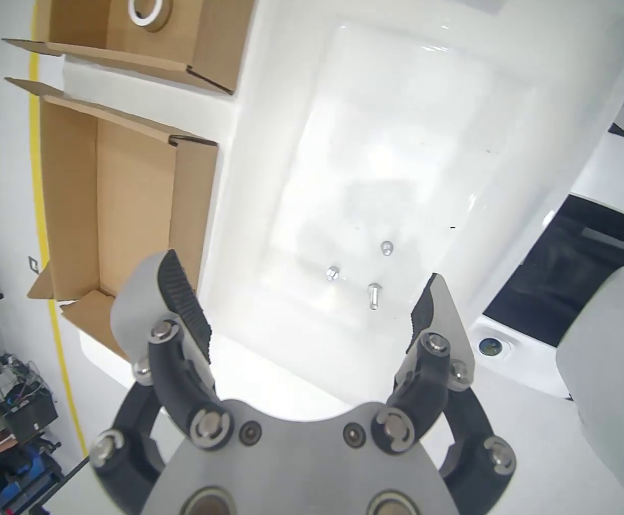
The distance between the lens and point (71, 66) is 29.7 centimetres.
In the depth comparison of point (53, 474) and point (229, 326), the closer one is point (229, 326).
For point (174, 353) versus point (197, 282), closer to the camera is point (174, 353).
